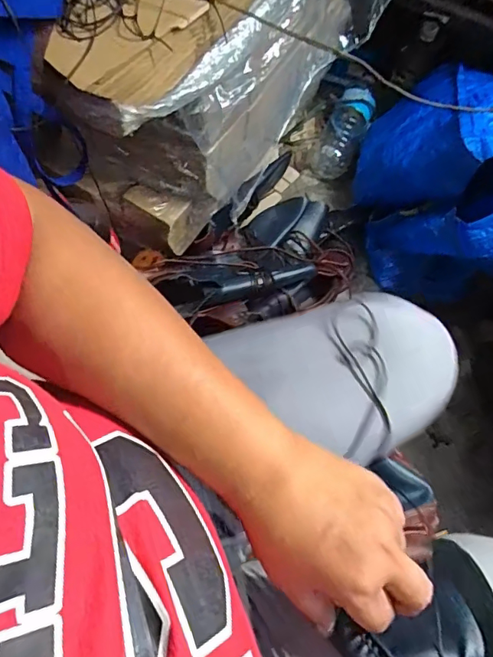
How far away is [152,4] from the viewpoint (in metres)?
0.471

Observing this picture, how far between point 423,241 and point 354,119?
14.71 inches

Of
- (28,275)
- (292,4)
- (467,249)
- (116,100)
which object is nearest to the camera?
(28,275)

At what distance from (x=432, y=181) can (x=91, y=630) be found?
0.751 meters

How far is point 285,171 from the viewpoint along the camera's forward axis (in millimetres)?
951

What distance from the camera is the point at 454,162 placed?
0.705 meters

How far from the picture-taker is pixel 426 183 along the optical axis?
2.447 ft

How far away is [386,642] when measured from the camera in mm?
290

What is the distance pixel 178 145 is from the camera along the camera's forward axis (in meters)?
0.598

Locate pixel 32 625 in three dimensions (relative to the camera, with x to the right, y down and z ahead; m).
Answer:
(-0.061, 0.084, 0.136)

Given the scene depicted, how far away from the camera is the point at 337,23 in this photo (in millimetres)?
748

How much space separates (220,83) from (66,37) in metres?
0.155

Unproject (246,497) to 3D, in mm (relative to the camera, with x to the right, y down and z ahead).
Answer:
(0, 94, 265)

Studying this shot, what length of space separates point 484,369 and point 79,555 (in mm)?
774

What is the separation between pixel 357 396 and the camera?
34.5cm

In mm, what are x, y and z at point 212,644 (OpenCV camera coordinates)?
(-15, 139, 211)

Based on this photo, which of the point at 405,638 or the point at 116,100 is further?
the point at 116,100

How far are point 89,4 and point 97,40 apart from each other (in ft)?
0.147

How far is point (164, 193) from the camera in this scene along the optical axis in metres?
0.676

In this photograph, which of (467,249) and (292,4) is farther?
(467,249)

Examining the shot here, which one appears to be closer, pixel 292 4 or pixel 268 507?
pixel 268 507

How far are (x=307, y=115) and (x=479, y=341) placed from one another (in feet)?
1.838

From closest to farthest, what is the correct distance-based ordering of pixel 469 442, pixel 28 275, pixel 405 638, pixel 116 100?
1. pixel 28 275
2. pixel 405 638
3. pixel 116 100
4. pixel 469 442
